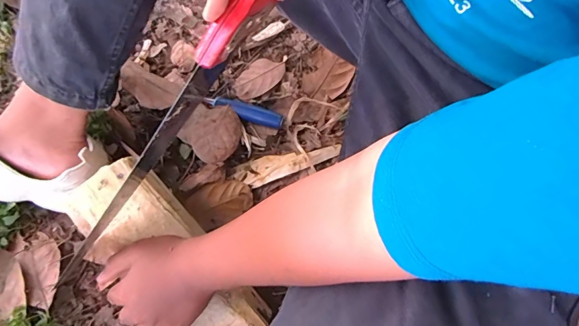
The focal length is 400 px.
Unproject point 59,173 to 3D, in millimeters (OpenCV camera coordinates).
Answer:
(-283, 13, 490)

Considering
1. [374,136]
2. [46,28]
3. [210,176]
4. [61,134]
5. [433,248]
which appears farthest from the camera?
[210,176]

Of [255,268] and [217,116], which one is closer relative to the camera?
[255,268]

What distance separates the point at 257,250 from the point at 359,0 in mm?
262

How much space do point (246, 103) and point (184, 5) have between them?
0.222m

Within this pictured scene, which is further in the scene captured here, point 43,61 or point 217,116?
point 217,116

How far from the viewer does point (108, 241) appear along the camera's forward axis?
452 mm

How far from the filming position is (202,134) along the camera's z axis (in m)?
0.566

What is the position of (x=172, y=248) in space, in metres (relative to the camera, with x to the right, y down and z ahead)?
(-0.123, 0.090, 0.420)

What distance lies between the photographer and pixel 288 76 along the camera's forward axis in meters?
0.638

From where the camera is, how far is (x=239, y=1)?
0.286 metres

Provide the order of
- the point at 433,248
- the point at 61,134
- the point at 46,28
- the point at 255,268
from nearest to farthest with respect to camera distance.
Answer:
the point at 433,248, the point at 255,268, the point at 46,28, the point at 61,134

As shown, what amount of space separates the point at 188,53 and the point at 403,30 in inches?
16.16

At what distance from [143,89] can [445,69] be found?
1.440ft

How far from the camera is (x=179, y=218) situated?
18.85 inches

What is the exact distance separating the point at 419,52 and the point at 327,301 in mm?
205

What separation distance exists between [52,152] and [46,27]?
14.7 centimetres

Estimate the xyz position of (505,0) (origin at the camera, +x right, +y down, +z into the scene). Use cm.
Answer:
(13.1, -9.9, 24.3)

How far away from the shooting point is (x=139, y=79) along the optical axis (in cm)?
59.5

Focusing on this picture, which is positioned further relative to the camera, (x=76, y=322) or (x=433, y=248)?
(x=76, y=322)

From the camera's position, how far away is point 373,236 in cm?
21.6

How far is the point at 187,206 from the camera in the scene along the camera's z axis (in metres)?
0.570

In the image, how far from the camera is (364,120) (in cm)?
36.6
